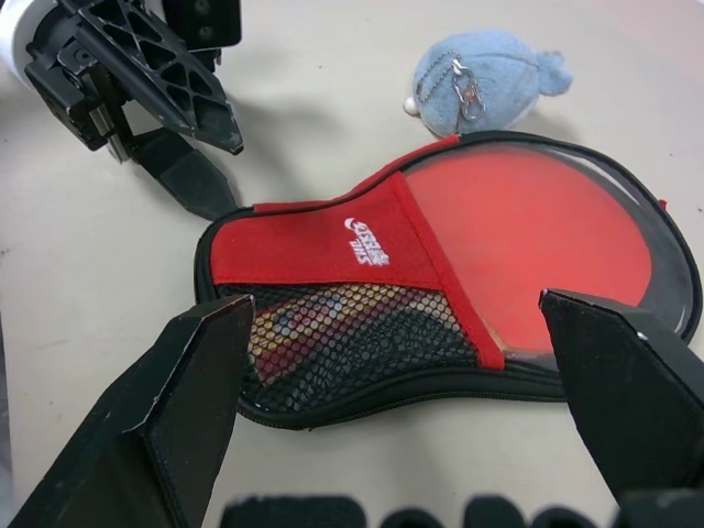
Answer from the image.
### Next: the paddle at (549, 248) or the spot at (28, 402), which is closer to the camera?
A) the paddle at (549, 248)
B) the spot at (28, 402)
B

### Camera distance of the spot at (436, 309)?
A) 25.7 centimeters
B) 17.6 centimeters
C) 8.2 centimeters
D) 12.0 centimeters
B

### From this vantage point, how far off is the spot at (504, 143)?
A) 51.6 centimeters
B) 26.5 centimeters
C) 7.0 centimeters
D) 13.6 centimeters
B

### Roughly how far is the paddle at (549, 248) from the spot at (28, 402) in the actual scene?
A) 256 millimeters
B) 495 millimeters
A

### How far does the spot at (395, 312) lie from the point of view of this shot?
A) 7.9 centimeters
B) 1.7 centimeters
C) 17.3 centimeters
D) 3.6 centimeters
C

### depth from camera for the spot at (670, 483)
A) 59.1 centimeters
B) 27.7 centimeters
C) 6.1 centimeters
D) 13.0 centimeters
C

